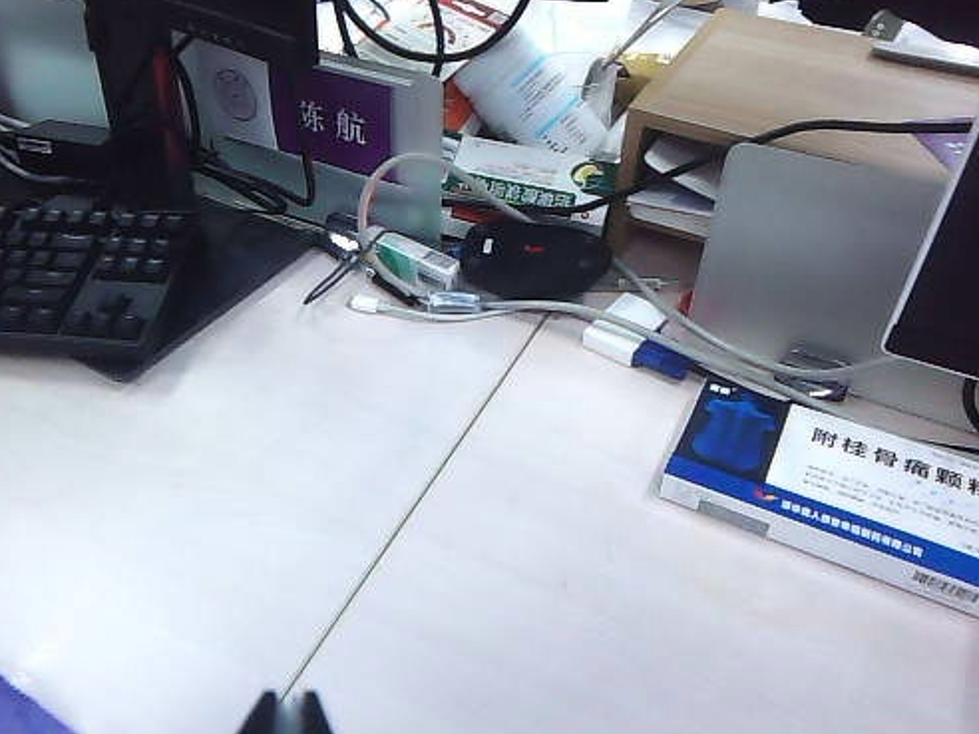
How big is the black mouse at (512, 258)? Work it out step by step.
True size ≈ 10.5 cm
Opposite edges: (462, 254), (605, 268)
Size in the image = √((605 - 462)² + (268 - 254)²) = 144 px
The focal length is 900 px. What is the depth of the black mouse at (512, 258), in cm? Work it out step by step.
Distance = focal length · true size / size in the image = 900 · 10.5 / 144 = 65.6 cm
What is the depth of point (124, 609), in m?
0.513
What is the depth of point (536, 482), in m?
0.568
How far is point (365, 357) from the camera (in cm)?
66.1
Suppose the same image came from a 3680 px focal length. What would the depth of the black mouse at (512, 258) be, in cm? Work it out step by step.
Distance = focal length · true size / size in the image = 3680 · 10.5 / 144 = 268.3 cm
